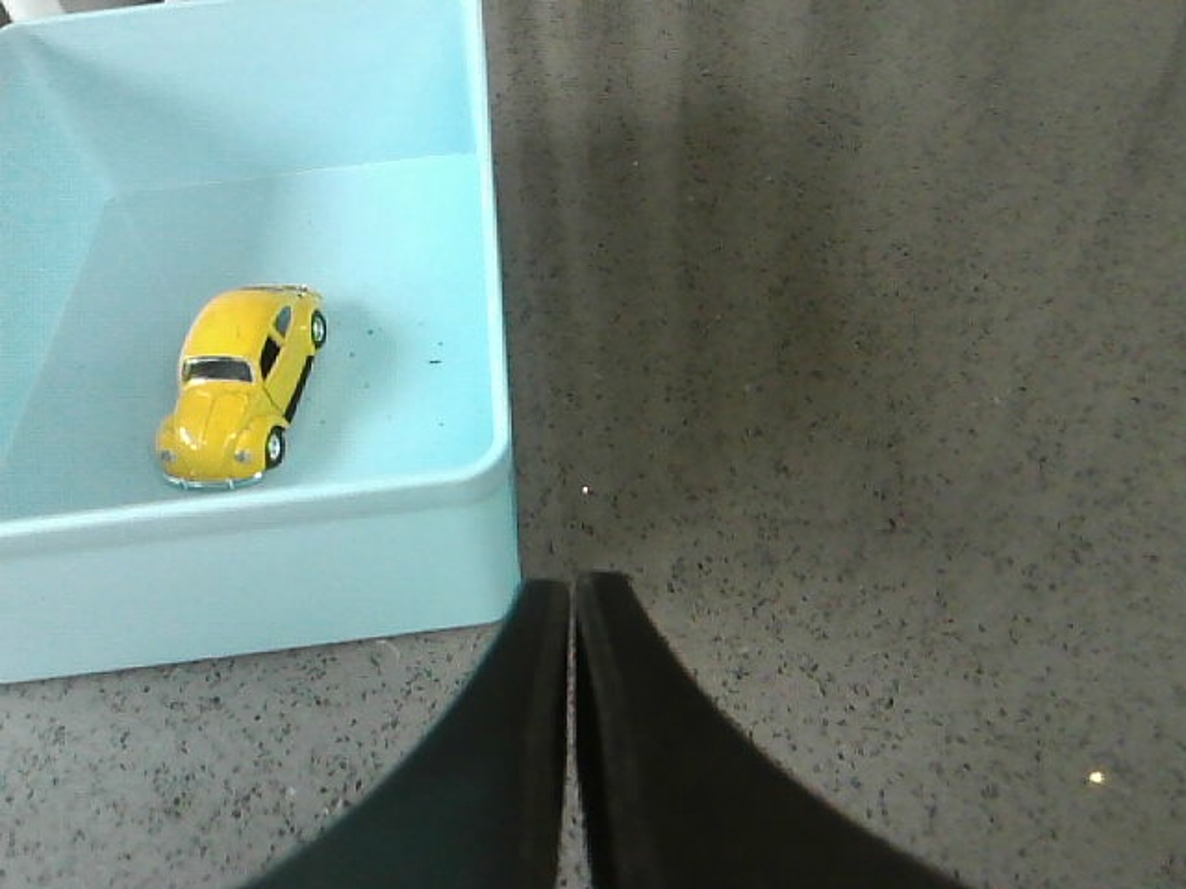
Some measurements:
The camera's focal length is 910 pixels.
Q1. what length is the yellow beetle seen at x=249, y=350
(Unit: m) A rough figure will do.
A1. Somewhere around 0.09 metres.

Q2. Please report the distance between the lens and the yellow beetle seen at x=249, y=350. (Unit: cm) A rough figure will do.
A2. Maybe 37 centimetres.

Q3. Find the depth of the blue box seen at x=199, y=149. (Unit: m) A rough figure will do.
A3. Depth: 0.49 metres.

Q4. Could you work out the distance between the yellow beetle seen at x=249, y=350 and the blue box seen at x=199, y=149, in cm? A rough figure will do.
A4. Roughly 19 centimetres.

